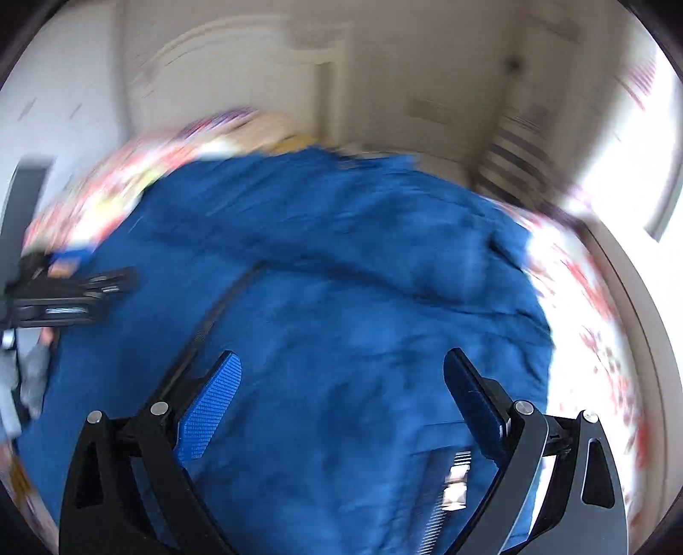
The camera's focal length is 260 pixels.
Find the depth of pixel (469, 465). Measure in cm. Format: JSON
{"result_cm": 11.7}
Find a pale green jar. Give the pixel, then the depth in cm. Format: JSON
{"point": null, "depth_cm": null}
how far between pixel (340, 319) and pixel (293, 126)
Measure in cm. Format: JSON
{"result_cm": 116.1}
